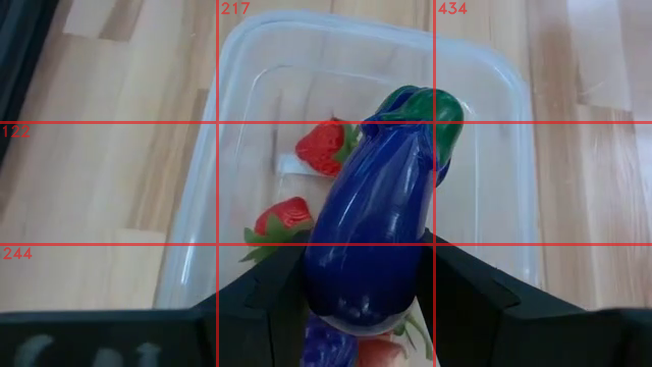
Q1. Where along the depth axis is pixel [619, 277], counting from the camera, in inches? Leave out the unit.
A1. 8

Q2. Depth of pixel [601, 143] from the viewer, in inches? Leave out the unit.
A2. 9

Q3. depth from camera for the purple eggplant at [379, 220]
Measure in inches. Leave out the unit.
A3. 3

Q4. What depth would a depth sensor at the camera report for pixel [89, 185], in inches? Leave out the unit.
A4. 7

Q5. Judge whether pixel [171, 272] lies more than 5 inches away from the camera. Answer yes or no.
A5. yes

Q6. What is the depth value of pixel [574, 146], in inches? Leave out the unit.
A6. 9

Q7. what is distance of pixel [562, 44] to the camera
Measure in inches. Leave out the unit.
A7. 9

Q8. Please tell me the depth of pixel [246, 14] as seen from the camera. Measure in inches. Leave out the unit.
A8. 9

